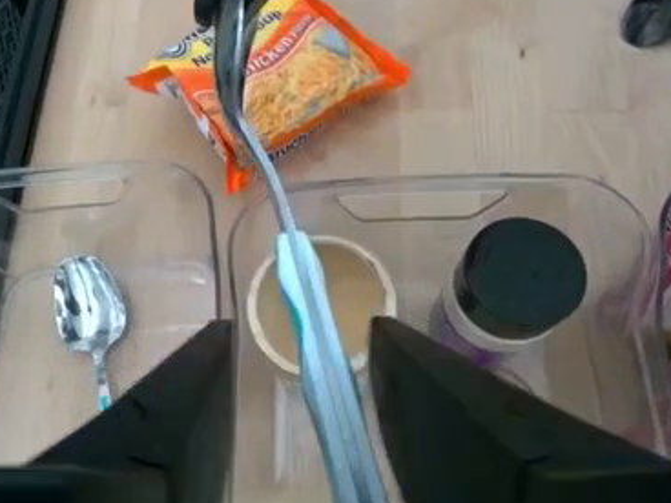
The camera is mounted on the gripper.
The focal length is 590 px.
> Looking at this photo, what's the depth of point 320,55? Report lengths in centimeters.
36.2
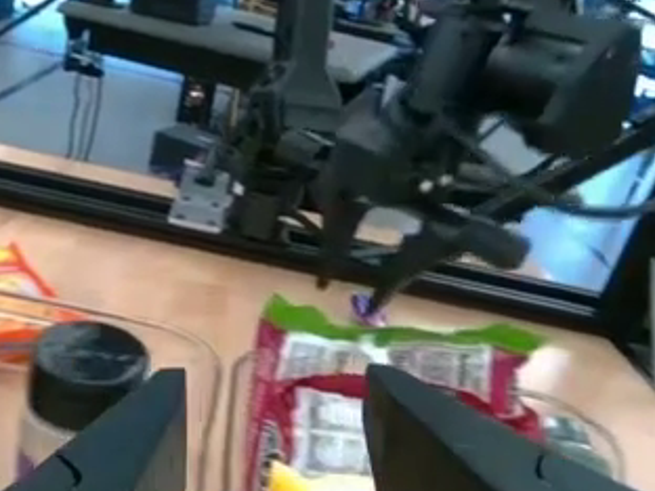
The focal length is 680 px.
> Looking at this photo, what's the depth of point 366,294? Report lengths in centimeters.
64.0
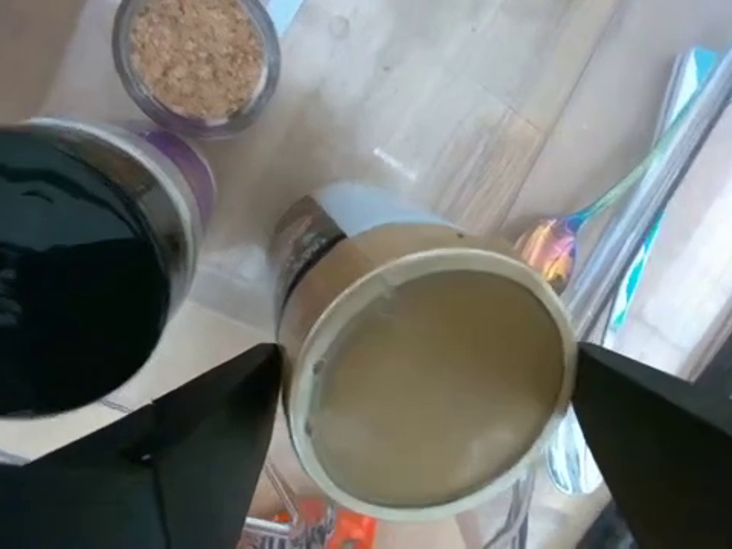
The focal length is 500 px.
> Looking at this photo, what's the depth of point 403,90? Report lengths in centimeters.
18.6
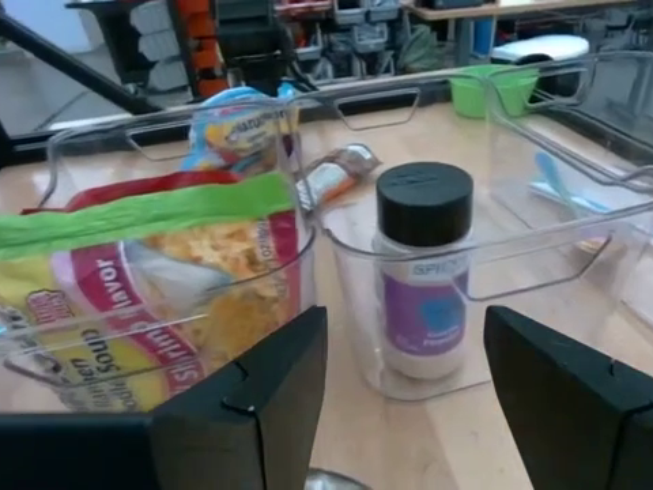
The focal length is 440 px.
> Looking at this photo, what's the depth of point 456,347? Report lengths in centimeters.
23.2
